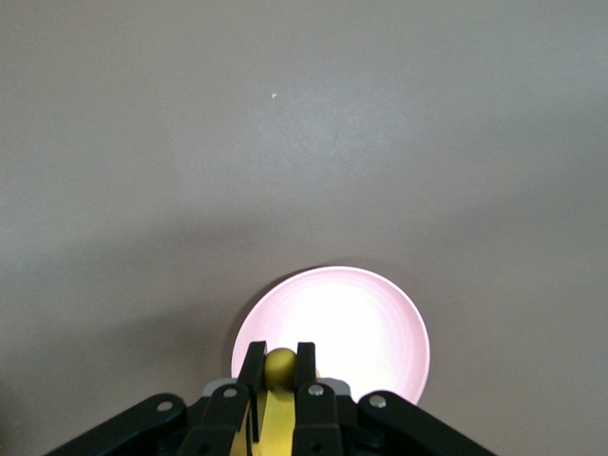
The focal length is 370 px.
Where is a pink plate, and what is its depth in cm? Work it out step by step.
Position in the image: (366, 328)
Opposite edges: (249, 313), (429, 348)
Size in the image = √((429 − 249)² + (348 − 313)²) = 183 px
Physical size ≈ 18.2 cm
Distance from the camera = focal length × physical size ÷ size in the image = 370 × 18.2 ÷ 183 = 36.8 cm
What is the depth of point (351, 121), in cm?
35.3
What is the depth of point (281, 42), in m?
0.337
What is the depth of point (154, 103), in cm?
32.8
